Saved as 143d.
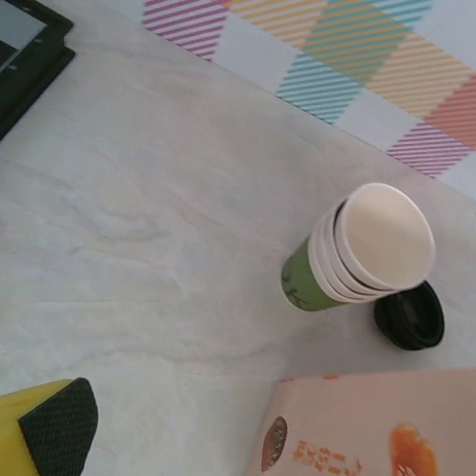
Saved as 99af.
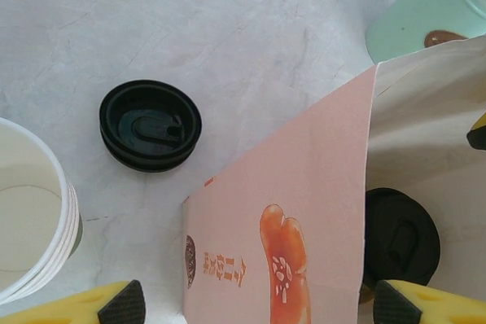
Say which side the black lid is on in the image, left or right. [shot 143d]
right
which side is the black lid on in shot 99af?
left
